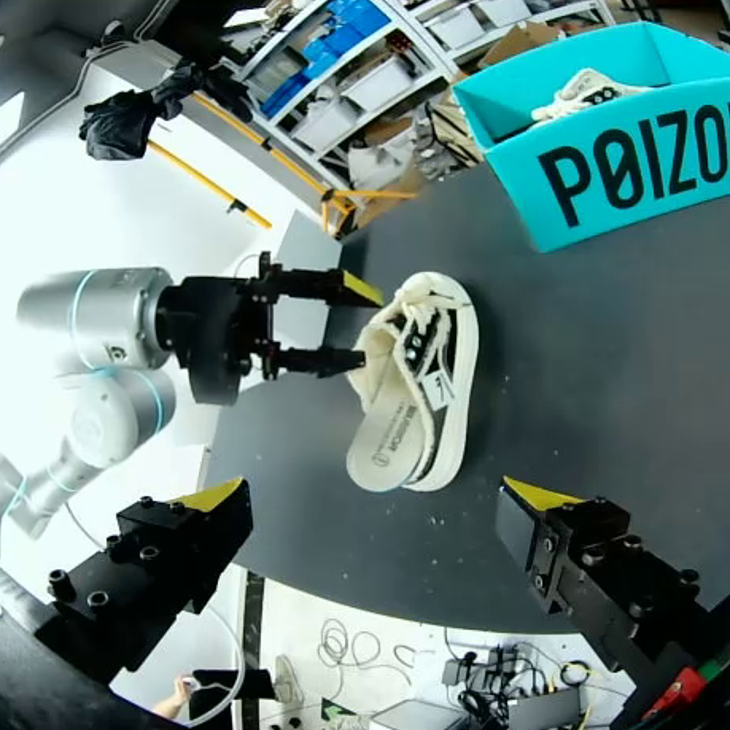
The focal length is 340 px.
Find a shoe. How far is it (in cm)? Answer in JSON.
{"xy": [415, 387], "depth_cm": 30.0}
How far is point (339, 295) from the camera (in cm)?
27.7
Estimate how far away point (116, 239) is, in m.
1.290
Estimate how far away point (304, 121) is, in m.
1.785
